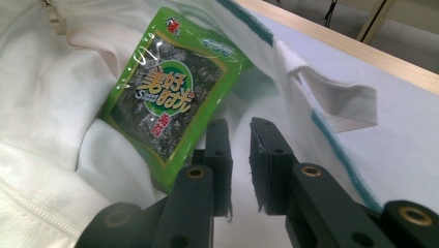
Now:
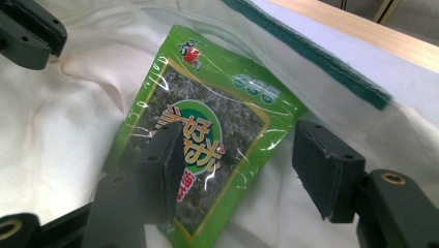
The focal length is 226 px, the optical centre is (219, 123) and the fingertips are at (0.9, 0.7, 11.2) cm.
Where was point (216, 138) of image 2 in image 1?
[188, 86]
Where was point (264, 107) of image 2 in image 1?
[223, 60]
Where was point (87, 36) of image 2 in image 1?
[92, 15]
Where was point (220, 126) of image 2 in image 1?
[191, 78]
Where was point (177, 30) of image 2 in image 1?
[164, 10]
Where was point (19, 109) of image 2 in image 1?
[32, 66]
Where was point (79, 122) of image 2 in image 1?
[81, 79]
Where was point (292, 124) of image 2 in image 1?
[242, 71]
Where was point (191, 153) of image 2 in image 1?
[169, 100]
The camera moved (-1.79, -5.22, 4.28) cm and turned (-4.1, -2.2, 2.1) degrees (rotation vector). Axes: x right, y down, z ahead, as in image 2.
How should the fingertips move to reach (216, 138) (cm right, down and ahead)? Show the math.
Same point in image 1: (188, 86)
Lens distortion: small
With the camera's turn undone = (188, 86) rotated by (4.1, 2.2, -2.1) degrees = (195, 70)
Shift in y = 70 - 138 = -68 px
Pixels from centre = 70 - 123 = -53 px
Depth = (focal length * move down - pixels from centre * move ahead) / shift = (226 * (-5.22) - (-53) * 4.28) / (-68) = (-1179.72 - (-226.84)) / (-68) = -952.88 / (-68) = 14.0 cm
Right of the camera = (x - centre x) * depth / focal length = (216 - 219) * 14.0 / 226 = -0.2 cm
Down from the camera = (y - centre y) * depth / focal length = (138 - 123) * 14.0 / 226 = 0.9 cm
Offset = (right, down, depth) - fingertips = (-0.2, 0.9, 14.0) - (0.9, 0.7, 11.2) = (-1.1, 0.2, 2.8) cm
Between the fingers? no
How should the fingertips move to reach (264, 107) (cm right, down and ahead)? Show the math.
Same point in image 1: (223, 60)
Lens distortion: small
With the camera's turn undone = (223, 60) rotated by (4.1, 2.2, -2.1) degrees = (229, 42)
Shift in y = 42 - 107 = -65 px
Pixels from centre = 42 - 123 = -81 px
Depth = (focal length * move down - pixels from centre * move ahead) / shift = (226 * (-5.22) - (-81) * 4.28) / (-65) = (-1179.72 - (-346.68)) / (-65) = -833.04 / (-65) = 12.8 cm
Right of the camera = (x - centre x) * depth / focal length = (264 - 219) * 12.8 / 226 = 2.5 cm
Down from the camera = (y - centre y) * depth / focal length = (107 - 123) * 12.8 / 226 = -0.9 cm
Offset = (right, down, depth) - fingertips = (2.5, -0.9, 12.8) - (0.9, 0.7, 11.2) = (1.6, -1.6, 1.6) cm
Between the fingers? no
